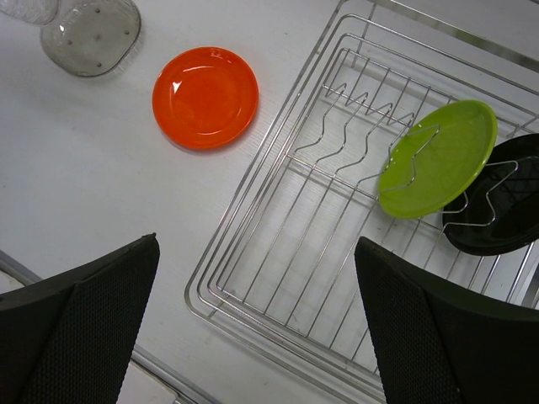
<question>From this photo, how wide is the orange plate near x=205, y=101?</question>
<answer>0.152 meters</answer>
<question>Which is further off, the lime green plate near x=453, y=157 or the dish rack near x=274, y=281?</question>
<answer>the dish rack</answer>
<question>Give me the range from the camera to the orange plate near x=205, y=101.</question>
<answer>0.472 meters</answer>
